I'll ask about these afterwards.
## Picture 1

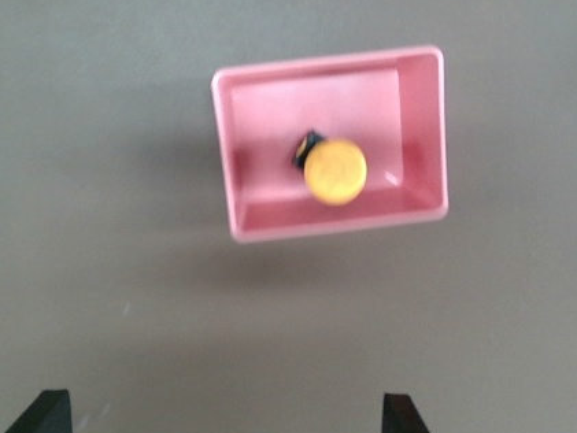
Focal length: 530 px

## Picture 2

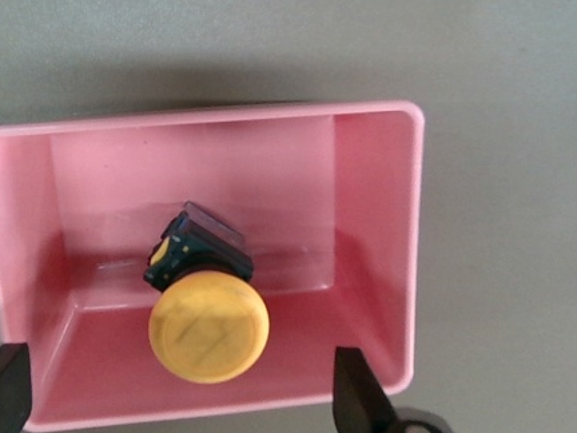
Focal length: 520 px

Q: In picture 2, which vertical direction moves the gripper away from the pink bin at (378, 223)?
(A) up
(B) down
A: B
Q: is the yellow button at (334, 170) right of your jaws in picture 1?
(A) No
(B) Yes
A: B
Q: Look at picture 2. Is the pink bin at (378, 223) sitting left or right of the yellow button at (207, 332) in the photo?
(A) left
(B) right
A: B
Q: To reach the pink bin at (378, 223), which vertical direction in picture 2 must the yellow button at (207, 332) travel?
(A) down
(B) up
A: B
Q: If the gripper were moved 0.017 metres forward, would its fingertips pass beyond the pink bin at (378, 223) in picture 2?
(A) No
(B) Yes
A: A
